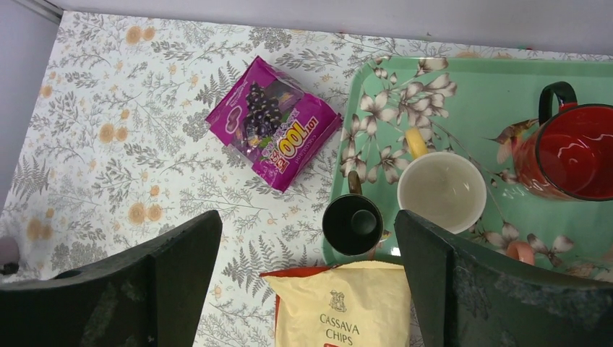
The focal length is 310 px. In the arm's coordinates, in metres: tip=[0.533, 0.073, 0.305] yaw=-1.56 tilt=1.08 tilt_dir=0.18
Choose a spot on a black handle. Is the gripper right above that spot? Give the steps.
Black handle: pixel (560, 90)
Where the gripper would land: (375, 227)
Gap right in the image ≈ 0.190 m
Gap up in the image ≈ 0.126 m
Image right, in the arm's axes = (cos(yaw), sin(yaw)) = (cos(-1.56), sin(-1.56)) = (0.011, -1.000)
Image up, in the arm's axes = (-sin(yaw), cos(yaw)) = (1.000, 0.011)
Move = gap right × image right + gap up × image up = 0.190 × (0.011, -1.000) + 0.126 × (1.000, 0.011) = (0.128, -0.189) m
Target = tip + move = (0.533, 0.073) + (0.128, -0.189) = (0.661, -0.116) m
Length of the move = √(0.128² + (-0.189)²) = 0.228 m
Lined up (within 0.02 m)? 0.228 ≥ 0.02, so no
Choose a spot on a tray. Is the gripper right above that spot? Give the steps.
Tray: pixel (476, 97)
Where the gripper would land: (375, 227)
Gap right in the image ≈ 0.133 m
Gap up in the image ≈ 0.162 m
Image right, in the arm's axes = (cos(yaw), sin(yaw)) = (cos(-1.56), sin(-1.56)) = (0.011, -1.000)
Image up, in the arm's axes = (-sin(yaw), cos(yaw)) = (1.000, 0.011)
Move = gap right × image right + gap up × image up = 0.133 × (0.011, -1.000) + 0.162 × (1.000, 0.011) = (0.163, -0.131) m
Target = tip + move = (0.533, 0.073) + (0.163, -0.131) = (0.696, -0.058) m
Length of the move = √(0.163² + (-0.131)²) = 0.209 m
Lined up (within 0.02 m)? 0.209 ≥ 0.02, so no
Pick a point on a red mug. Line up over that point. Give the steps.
Red mug: pixel (562, 159)
Where the gripper would land: (375, 227)
Gap right in the image ≈ 0.214 m
Gap up in the image ≈ 0.074 m
Image right, in the arm's axes = (cos(yaw), sin(yaw)) = (cos(-1.56), sin(-1.56)) = (0.011, -1.000)
Image up, in the arm's axes = (-sin(yaw), cos(yaw)) = (1.000, 0.011)
Move = gap right × image right + gap up × image up = 0.214 × (0.011, -1.000) + 0.074 × (1.000, 0.011) = (0.076, -0.213) m
Target = tip + move = (0.533, 0.073) + (0.076, -0.213) = (0.609, -0.140) m
Length of the move = √(0.076² + (-0.213)²) = 0.226 m
Lined up already (within 0.02 m)? 0.226 ≥ 0.02, so no
